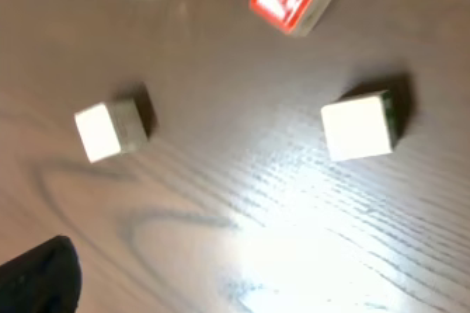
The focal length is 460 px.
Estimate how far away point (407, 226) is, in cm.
25.9
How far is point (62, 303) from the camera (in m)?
0.089
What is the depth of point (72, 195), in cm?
35.5
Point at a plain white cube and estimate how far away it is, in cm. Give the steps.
Location: (357, 118)
Endpoints: (324, 132), (391, 121)
Size in the image = sqrt((391 - 324)^2 + (132 - 121)^2) = 68 px
Actual size ≈ 3.5 cm
Distance = focal length * actual size / size in the image = 460 * 3.5 / 68 = 23.7 cm
